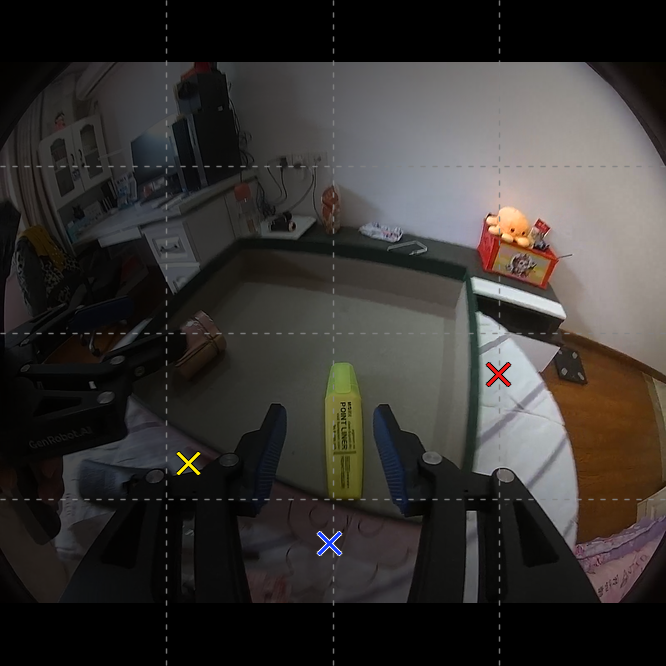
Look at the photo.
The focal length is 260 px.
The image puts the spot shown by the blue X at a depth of 0.130 metres.
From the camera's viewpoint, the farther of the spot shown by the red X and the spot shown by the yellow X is the spot shown by the red X.
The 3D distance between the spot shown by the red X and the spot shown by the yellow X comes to 0.262 metres.
